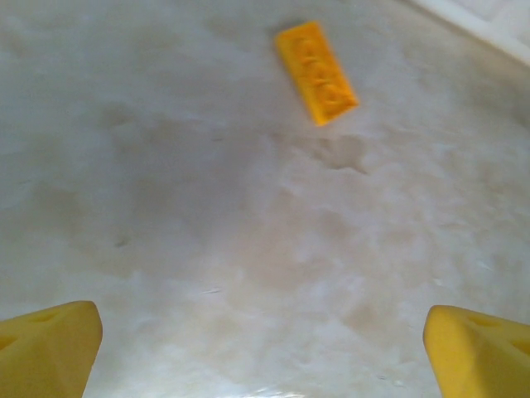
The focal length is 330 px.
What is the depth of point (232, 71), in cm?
20.4
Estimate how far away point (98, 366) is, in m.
0.16
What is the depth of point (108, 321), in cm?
16.5
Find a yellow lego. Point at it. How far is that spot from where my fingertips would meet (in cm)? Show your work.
Where the fingertips would meet: pixel (262, 320), depth ~ 9.4 cm
Yellow lego: pixel (313, 66), depth ~ 21.3 cm
Ahead = object depth - fingertip depth = 21.3 - 9.4 = 11.9 cm
Right of the fingertips ~ 3.5 cm
Down from the fingertips ~ -12.3 cm
Total distance = sqrt(ahead**2 + right**2 + down**2) = sqrt(11.9**2 + 3.5**2 + (-12.3)**2) = 17.5 cm
